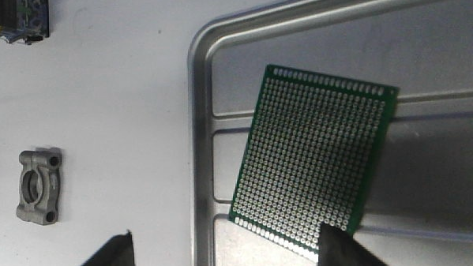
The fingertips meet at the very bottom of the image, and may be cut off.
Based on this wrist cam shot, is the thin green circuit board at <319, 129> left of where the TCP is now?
nope
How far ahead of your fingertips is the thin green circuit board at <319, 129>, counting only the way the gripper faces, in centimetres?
6.6 cm
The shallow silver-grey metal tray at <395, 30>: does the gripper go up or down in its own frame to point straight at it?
up
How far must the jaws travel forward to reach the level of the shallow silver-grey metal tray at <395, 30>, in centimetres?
6.5 cm
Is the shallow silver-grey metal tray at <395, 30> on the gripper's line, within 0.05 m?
nope
